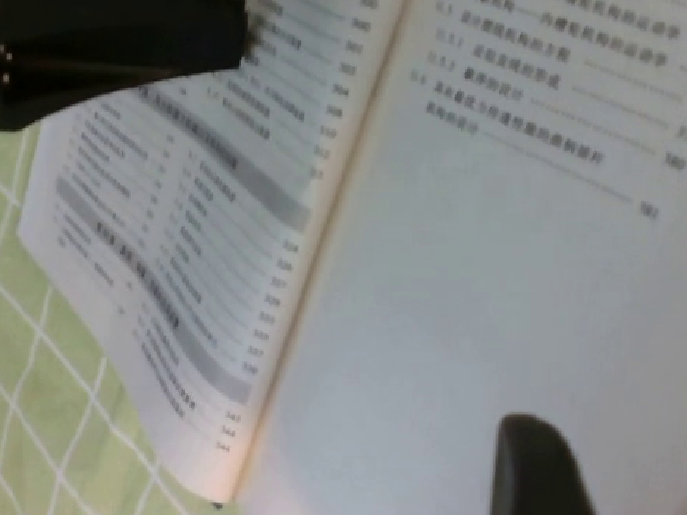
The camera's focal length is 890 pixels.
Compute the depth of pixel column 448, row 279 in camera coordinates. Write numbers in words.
Twenty-two centimetres.
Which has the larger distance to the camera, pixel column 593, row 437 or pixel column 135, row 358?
Pixel column 135, row 358.
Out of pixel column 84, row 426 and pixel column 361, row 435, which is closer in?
Pixel column 361, row 435.
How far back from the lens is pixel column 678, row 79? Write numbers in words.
Eighteen centimetres.
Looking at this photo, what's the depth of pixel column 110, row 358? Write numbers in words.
Thirty-four centimetres.
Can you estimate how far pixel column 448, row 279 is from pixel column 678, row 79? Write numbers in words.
Seven centimetres.
